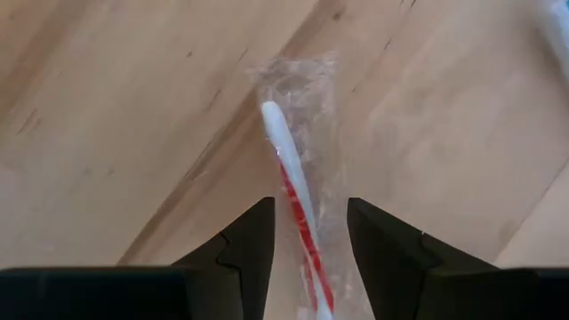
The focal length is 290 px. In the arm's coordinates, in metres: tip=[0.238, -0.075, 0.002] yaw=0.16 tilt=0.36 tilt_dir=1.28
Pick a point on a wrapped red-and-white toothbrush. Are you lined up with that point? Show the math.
Wrapped red-and-white toothbrush: at (289, 169)
Going straight down, the gripper lands at: (308, 209)
Gap right in the picture ≈ -0.007 m
Gap up in the picture ≈ 0.016 m
Picture right, in the arm's axes = (cos(yaw), sin(yaw)) = (cos(0.16), sin(0.16)) = (0.987, 0.159)
Picture up, in the arm's axes = (-sin(yaw), cos(yaw)) = (-0.159, 0.987)
Move = gap right × picture right + gap up × picture up = -0.007 × (0.987, 0.159) + 0.016 × (-0.159, 0.987) = (-0.009, 0.015) m
New position = tip + move = (0.238, -0.075) + (-0.009, 0.015) = (0.229, -0.060) m
Distance to move = √((-0.009)² + 0.015²) = 0.017 m
Lined up (within 0.02 m)? 0.017 < 0.02, so yes
